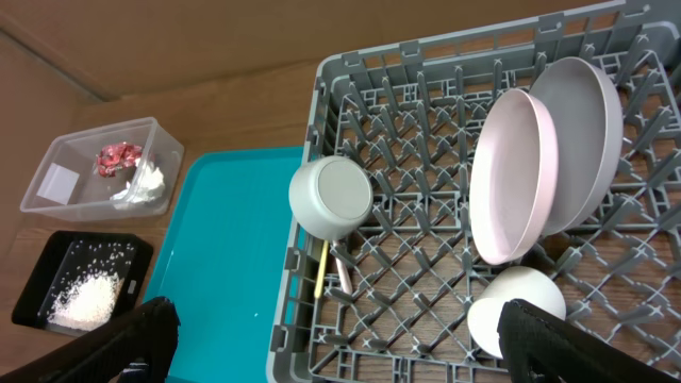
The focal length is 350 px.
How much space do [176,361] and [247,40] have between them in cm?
61.3

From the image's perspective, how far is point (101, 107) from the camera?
3.178 feet

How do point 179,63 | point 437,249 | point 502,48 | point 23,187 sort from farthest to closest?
point 23,187 → point 179,63 → point 502,48 → point 437,249

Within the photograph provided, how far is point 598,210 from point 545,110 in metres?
0.201

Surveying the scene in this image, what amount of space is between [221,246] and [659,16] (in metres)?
0.709

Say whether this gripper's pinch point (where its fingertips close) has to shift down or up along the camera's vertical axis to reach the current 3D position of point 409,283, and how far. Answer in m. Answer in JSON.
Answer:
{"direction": "down", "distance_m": 0.090}

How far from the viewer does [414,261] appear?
1.565 ft

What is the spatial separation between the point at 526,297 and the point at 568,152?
153mm

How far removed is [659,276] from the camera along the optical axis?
0.375 metres

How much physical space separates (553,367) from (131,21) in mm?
888

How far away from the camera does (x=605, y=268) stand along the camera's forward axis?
0.392m

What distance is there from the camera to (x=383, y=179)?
18.22 inches

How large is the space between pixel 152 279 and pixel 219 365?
21.3 centimetres

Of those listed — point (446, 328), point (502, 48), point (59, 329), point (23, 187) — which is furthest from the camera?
point (23, 187)

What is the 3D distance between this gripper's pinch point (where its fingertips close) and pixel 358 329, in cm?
38.7

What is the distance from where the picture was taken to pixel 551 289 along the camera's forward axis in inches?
13.58

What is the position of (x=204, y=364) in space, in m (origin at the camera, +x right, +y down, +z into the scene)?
(-0.203, 0.267, 0.524)

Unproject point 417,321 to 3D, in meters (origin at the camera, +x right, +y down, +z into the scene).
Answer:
(0.103, 0.170, 0.442)

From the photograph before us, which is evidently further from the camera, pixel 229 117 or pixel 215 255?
pixel 229 117

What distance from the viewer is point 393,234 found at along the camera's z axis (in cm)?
50.4

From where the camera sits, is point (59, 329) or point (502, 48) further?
point (59, 329)

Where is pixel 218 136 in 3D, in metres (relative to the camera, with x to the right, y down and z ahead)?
(-0.255, -0.114, 0.740)

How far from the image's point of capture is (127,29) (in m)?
0.735

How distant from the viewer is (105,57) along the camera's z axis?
832 mm

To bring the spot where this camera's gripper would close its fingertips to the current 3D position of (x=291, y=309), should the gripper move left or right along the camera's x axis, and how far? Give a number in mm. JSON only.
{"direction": "left", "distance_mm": 60}

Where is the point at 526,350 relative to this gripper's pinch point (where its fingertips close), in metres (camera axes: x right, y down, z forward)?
(0.045, 0.004, -0.013)

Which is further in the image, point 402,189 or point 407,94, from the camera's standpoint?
point 407,94
